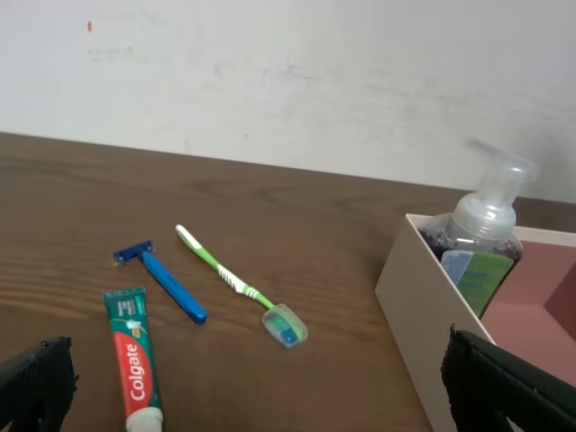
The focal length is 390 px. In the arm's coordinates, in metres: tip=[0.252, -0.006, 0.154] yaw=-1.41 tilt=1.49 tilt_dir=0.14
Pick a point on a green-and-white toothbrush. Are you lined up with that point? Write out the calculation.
Green-and-white toothbrush: pixel (281, 322)
Where the gripper would land if lowered vertically: below the picture
Offset right in the picture ≈ 0.051 m
Offset up in the picture ≈ 0.167 m
Picture right, in the arm's axes = (cos(yaw), sin(yaw)) = (cos(-1.41), sin(-1.41)) = (0.160, -0.987)
Picture up, in the arm's axes = (-sin(yaw), cos(yaw)) = (0.987, 0.160)
Move = offset right * picture right + offset up * picture up = 0.051 * (0.160, -0.987) + 0.167 * (0.987, 0.160) = (0.173, -0.024) m
New position = tip + move = (0.252, -0.006) + (0.173, -0.024) = (0.425, -0.030) m
Distance to move = sqrt(0.173^2 + (-0.024)^2) = 0.175 m
Lined up (within 0.02 m)? 0.175 >= 0.02, so no
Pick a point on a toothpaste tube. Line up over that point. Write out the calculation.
Toothpaste tube: pixel (124, 301)
Where the gripper would land if lowered vertically: below the picture
Offset right in the picture ≈ -0.078 m
Offset up in the picture ≈ 0.174 m
Picture right, in the arm's axes = (cos(yaw), sin(yaw)) = (cos(-1.41), sin(-1.41)) = (0.160, -0.987)
Picture up, in the arm's axes = (-sin(yaw), cos(yaw)) = (0.987, 0.160)
Move = offset right * picture right + offset up * picture up = -0.078 * (0.160, -0.987) + 0.174 * (0.987, 0.160) = (0.159, 0.105) m
New position = tip + move = (0.252, -0.006) + (0.159, 0.105) = (0.411, 0.099) m
Distance to move = sqrt(0.159^2 + 0.105^2) = 0.191 m
Lined up already (within 0.02 m)? 0.191 >= 0.02, so no
